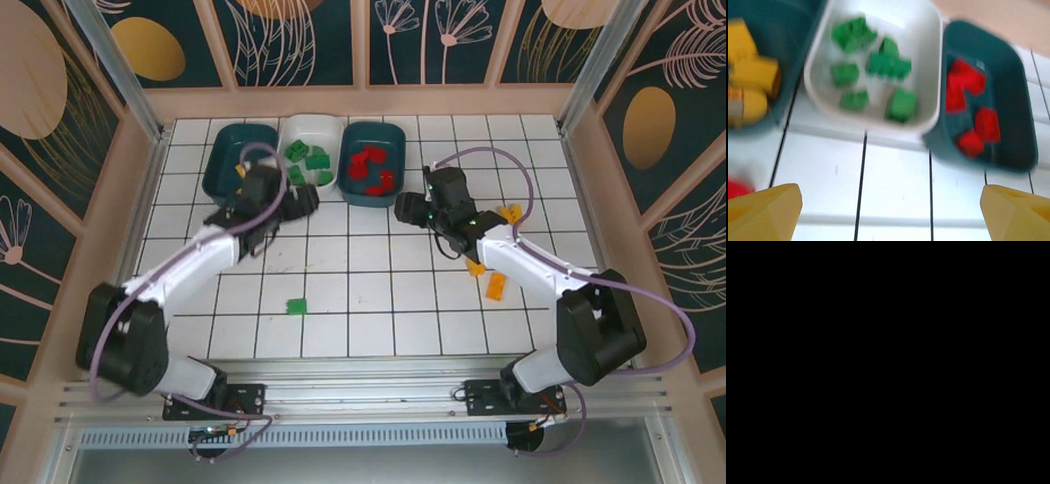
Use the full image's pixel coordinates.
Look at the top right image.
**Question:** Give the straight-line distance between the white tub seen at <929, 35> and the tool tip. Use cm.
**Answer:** 30.4 centimeters

